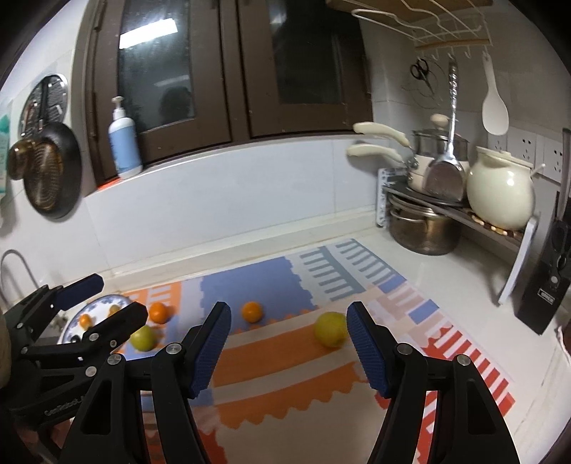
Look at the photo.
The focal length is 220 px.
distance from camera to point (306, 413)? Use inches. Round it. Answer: 8
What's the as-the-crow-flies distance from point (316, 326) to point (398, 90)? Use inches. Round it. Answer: 24
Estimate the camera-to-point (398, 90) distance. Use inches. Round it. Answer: 17
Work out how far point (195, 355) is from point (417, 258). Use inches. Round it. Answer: 19
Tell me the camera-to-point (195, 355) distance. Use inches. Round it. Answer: 3
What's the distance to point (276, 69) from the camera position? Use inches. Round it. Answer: 16
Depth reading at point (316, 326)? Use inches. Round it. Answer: 11
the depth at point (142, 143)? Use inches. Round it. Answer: 15
